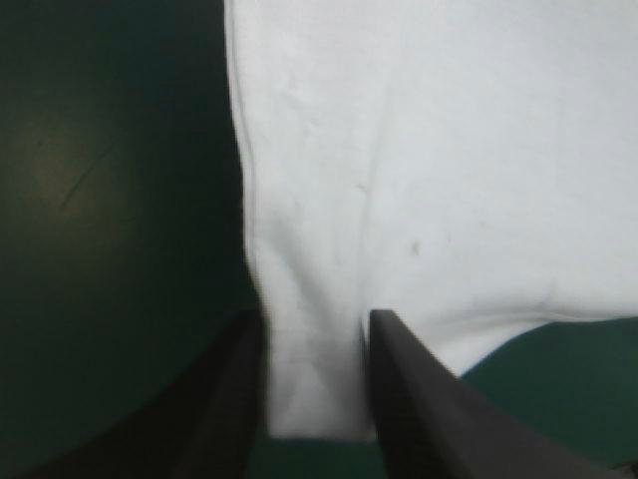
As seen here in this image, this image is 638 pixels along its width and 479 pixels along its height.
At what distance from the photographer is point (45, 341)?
0.184m

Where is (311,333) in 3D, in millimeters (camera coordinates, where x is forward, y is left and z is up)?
(120, 1, -29)

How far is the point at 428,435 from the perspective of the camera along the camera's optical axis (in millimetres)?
68

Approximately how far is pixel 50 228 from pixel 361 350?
12.3 cm

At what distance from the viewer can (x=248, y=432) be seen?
98 millimetres

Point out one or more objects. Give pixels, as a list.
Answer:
- T-shirt [398,150]

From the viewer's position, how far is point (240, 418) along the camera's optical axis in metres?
0.088

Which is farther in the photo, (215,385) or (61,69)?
(61,69)

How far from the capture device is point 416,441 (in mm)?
72

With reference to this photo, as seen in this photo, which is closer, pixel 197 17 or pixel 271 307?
pixel 271 307

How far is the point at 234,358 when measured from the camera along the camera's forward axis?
9.1cm

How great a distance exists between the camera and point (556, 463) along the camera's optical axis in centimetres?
6.1

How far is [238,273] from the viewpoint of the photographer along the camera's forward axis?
186mm

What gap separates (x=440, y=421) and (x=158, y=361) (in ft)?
0.472

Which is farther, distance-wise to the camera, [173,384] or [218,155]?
[218,155]

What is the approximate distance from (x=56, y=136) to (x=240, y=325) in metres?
0.110

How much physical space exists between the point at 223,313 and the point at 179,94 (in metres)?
0.082

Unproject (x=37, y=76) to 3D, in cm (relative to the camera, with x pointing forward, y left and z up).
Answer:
(16.5, 9.2, 4.6)
